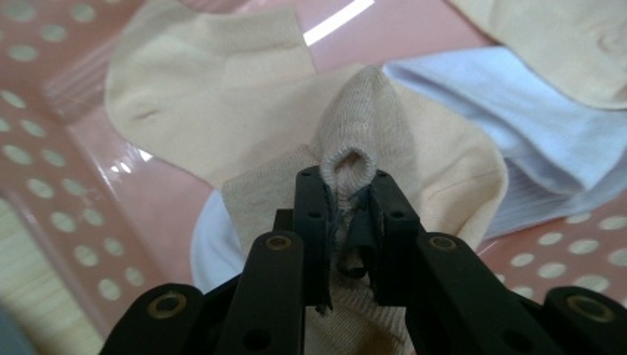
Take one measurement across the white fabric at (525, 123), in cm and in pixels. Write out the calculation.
Physical size ≈ 8.4 cm
Edge pixels: (478, 49), (581, 210)
Size in pixels = √((581 − 478)² + (210 − 49)²) = 191 px
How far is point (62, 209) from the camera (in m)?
0.12
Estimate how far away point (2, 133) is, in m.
0.12
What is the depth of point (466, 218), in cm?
12.7
